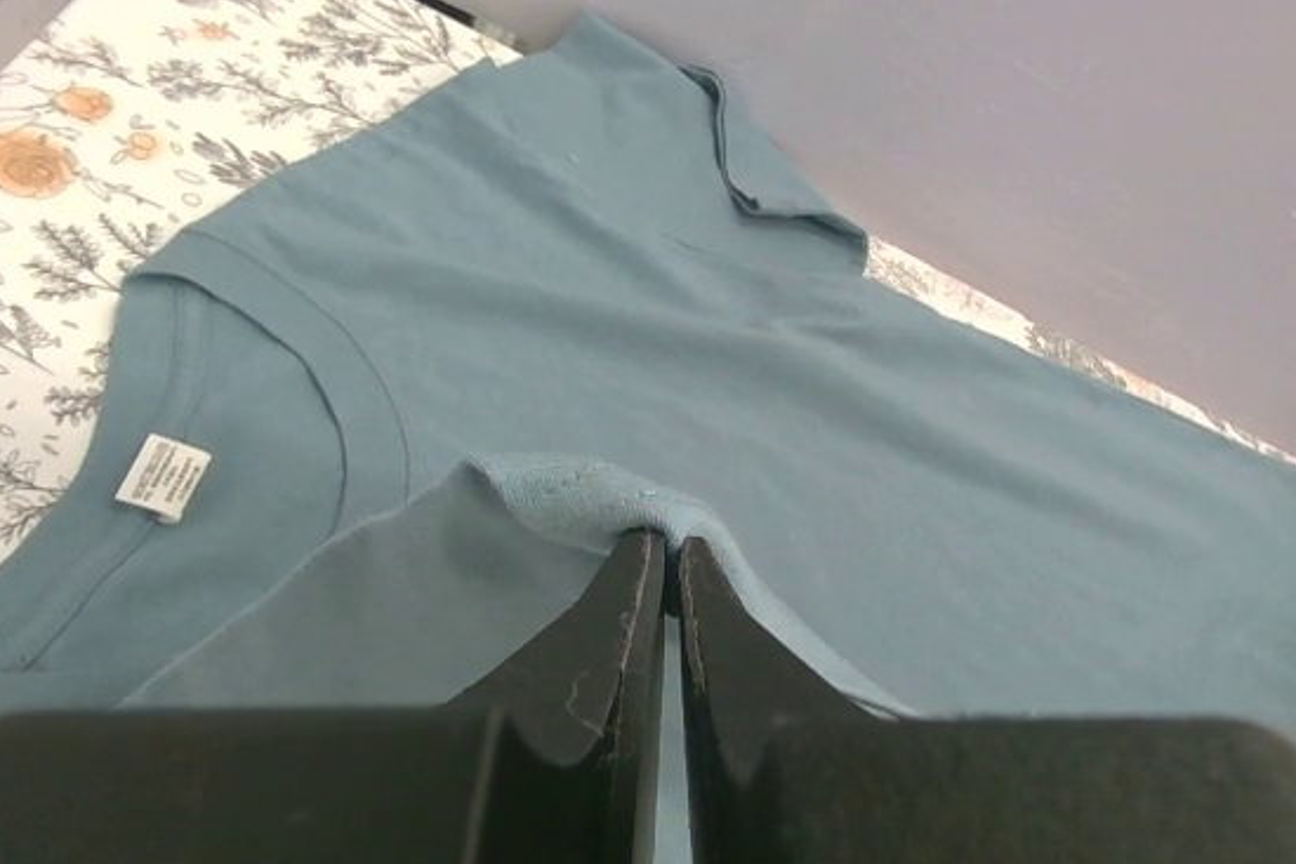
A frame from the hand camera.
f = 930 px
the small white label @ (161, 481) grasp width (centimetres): 2
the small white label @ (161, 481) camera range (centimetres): 31
